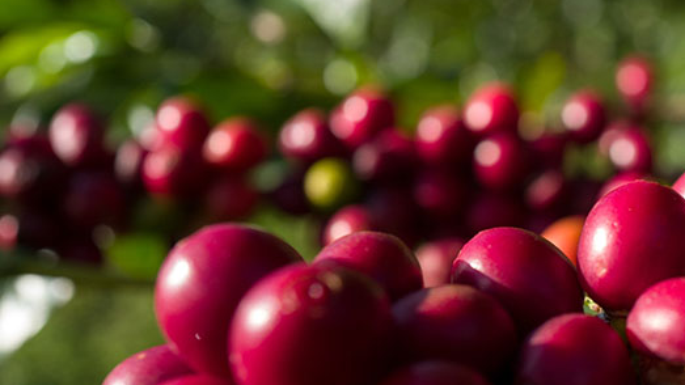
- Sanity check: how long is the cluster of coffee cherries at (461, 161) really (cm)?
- 7.6 centimetres.
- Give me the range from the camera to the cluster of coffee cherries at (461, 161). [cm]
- 28.9 centimetres.
